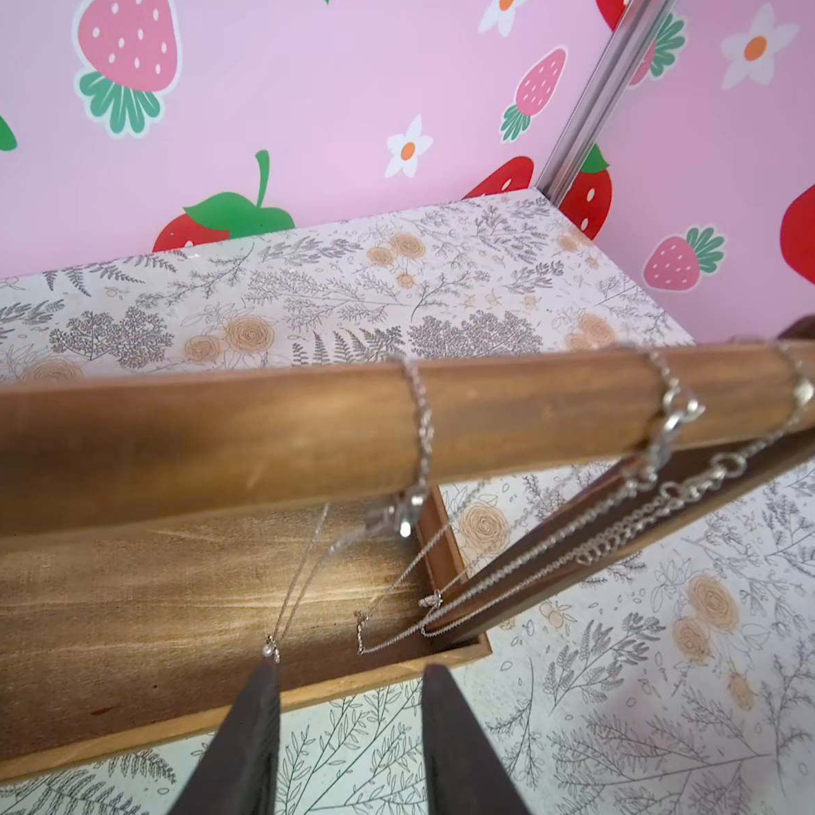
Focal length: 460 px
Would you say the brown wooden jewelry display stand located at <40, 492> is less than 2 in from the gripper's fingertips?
no
